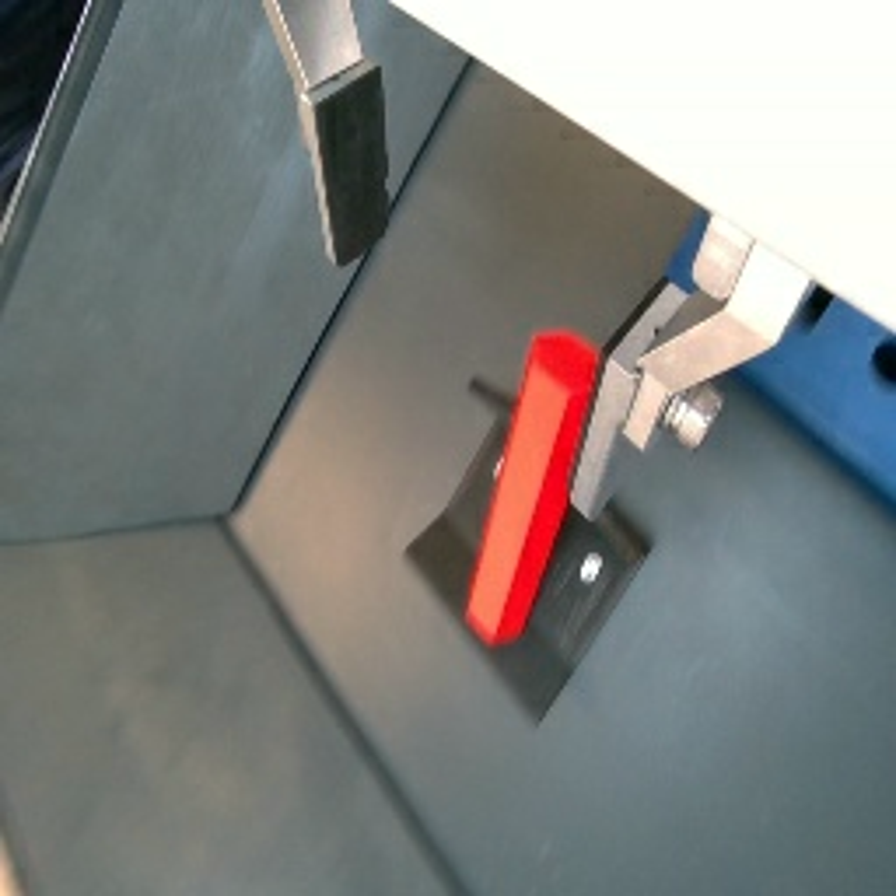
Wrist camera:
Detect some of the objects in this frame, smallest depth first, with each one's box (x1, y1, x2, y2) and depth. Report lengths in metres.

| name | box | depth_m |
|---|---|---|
| red hexagonal bar | [466, 332, 602, 644] | 0.285 |
| black metal bracket | [406, 382, 648, 721] | 0.345 |

